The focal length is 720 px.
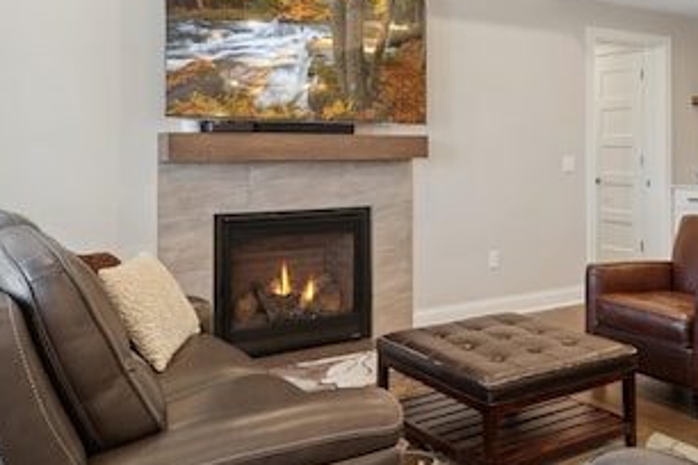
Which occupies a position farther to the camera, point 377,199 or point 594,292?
point 377,199

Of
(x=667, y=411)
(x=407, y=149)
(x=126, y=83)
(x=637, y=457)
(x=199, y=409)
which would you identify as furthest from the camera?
(x=407, y=149)

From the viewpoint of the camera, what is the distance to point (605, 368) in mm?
2719

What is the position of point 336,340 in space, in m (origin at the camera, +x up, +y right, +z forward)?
(-0.65, -0.06, 4.53)

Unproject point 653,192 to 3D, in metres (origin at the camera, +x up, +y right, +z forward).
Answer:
(0.35, 2.71, 6.09)

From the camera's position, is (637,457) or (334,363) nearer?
(637,457)

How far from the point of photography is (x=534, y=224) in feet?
17.4

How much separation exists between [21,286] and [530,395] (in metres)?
1.69

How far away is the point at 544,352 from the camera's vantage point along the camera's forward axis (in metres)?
2.75

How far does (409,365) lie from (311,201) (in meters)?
1.72

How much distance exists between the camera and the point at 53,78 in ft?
12.0

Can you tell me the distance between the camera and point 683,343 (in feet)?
10.3

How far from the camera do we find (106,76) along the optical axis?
3.78 metres

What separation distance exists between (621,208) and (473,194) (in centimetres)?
217

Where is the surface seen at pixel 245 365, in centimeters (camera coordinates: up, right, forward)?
(-45, -35, 260)

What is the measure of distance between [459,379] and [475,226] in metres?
2.54

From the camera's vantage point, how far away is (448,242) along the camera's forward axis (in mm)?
4907

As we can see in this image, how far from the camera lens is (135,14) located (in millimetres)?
3815

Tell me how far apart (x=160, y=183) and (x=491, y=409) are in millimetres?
2271

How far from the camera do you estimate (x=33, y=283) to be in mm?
1558

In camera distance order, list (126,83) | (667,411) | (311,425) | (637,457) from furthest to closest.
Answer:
(126,83), (667,411), (311,425), (637,457)

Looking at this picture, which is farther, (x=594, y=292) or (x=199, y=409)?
(x=594, y=292)

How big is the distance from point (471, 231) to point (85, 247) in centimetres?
248
